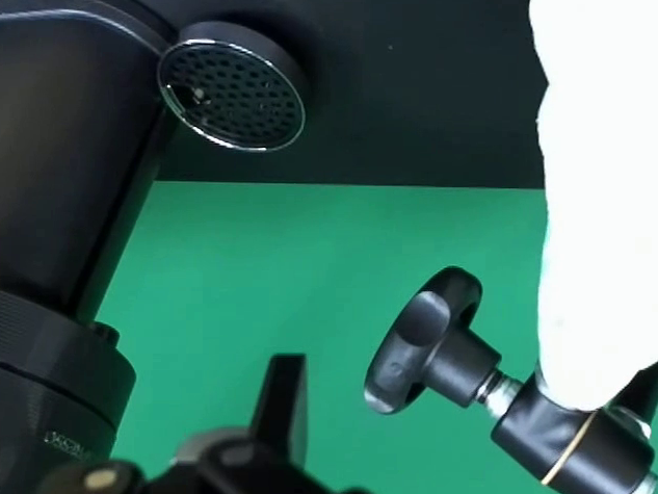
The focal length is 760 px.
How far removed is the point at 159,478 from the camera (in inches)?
4.60

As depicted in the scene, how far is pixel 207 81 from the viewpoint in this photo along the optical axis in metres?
0.458

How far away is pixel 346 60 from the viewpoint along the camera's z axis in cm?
46.2

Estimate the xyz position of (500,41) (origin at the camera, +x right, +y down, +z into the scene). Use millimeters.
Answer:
(94, -112, 422)

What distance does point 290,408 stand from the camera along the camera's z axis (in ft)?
0.428

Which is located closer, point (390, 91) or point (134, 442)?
point (390, 91)

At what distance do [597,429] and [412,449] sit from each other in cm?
33.5

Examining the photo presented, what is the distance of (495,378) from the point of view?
313 mm

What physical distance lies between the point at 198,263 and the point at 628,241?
1.878 feet

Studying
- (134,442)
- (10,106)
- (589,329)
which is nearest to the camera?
(589,329)

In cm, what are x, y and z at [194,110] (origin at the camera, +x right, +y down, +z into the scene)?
(-8.2, -8.3, 48.4)

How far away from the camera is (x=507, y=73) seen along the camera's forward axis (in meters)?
0.439

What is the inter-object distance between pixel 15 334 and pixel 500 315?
372 millimetres

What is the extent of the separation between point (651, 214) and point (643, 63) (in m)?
0.045

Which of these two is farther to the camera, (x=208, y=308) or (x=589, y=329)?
(x=208, y=308)

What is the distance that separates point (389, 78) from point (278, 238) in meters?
0.305

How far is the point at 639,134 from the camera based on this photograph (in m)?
0.227

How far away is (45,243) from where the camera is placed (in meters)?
0.404

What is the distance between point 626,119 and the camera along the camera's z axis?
0.232m

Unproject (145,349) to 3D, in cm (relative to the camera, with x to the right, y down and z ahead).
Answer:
(-17.9, 10.1, 75.0)

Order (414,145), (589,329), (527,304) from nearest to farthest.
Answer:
1. (589,329)
2. (414,145)
3. (527,304)

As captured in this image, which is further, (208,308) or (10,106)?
(208,308)

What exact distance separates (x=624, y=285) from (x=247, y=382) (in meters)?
0.489
